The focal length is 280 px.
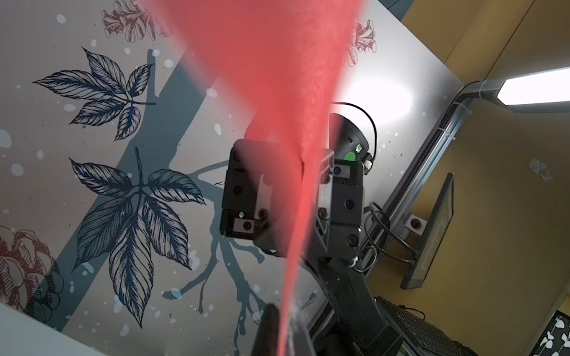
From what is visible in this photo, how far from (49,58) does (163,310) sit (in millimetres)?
555

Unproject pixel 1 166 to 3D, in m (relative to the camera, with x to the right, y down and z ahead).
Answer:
(-0.566, -0.024, 0.549)

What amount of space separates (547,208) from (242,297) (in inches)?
37.20

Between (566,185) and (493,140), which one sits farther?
(566,185)

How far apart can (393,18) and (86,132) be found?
728 millimetres

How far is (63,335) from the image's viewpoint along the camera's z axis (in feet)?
1.871

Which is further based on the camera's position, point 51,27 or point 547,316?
point 547,316

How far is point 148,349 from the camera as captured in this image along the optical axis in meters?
0.676

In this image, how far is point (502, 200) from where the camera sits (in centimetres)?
86.3

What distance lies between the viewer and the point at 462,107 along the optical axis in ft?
2.272

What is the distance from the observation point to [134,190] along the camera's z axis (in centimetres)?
60.9

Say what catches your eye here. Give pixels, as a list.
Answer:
- paper (260, 17)

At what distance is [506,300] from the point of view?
3.026 feet

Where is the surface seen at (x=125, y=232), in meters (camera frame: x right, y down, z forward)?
(-0.350, 0.109, 0.621)

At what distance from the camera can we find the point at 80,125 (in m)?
0.564

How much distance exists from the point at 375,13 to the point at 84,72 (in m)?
0.649

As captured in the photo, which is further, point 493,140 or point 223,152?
point 493,140

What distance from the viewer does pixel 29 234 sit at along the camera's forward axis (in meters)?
0.582
